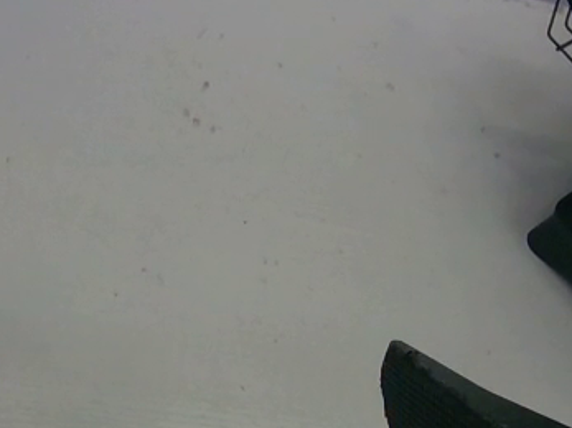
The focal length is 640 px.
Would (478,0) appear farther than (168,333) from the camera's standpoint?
Yes

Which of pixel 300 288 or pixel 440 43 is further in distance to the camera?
pixel 440 43

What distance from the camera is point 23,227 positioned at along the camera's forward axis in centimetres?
41.4

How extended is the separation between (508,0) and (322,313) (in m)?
0.406

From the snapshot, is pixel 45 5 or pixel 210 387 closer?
pixel 210 387

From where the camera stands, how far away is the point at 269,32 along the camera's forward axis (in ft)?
1.852

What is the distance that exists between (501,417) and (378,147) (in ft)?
1.484

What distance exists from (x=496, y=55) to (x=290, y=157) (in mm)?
251

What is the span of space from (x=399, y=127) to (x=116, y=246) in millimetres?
262

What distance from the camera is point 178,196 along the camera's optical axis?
0.462 meters

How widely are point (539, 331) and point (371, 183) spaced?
170 mm

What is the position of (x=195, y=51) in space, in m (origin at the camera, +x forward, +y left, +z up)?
(0.529, 0.074, 0.130)

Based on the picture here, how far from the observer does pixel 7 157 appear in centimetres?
43.5

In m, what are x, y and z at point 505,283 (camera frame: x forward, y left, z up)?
(0.515, -0.169, -0.056)

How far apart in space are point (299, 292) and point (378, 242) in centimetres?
8.0

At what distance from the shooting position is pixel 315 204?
0.495 m

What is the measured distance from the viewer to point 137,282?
0.421m

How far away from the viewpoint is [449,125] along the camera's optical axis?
0.575 m

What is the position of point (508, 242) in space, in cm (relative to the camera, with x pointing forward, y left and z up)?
(53.5, -17.6, -2.5)

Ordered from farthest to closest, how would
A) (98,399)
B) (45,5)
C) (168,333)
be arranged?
(45,5) → (168,333) → (98,399)

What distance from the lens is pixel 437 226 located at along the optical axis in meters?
0.520

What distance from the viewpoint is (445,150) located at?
56.1 cm

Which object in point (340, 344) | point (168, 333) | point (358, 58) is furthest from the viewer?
point (358, 58)
